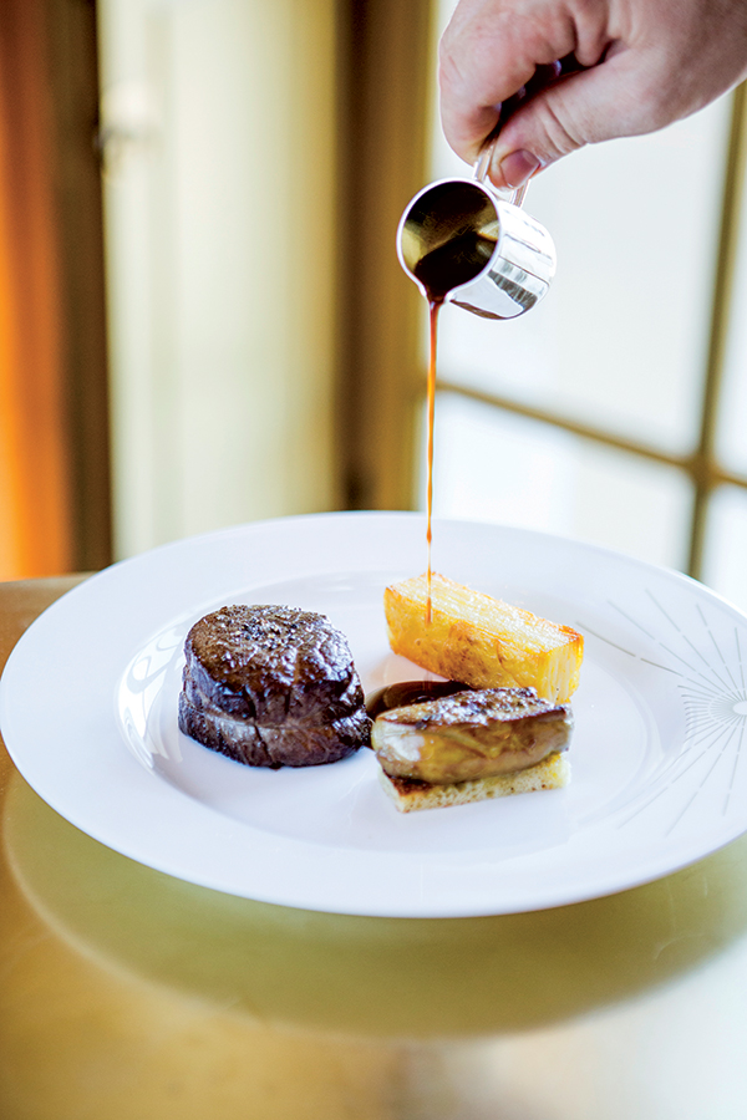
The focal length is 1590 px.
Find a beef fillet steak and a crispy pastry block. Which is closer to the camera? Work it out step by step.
Beef fillet steak: at (272, 687), depth ≈ 53.0 cm
Crispy pastry block: at (481, 640), depth ≈ 58.6 cm
Comparison: 53.0 < 58.6
Closer to the camera: beef fillet steak
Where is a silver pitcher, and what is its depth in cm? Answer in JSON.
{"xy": [476, 247], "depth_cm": 57.5}
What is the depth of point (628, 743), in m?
0.54
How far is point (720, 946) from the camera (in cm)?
44.9
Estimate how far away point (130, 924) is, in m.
0.45
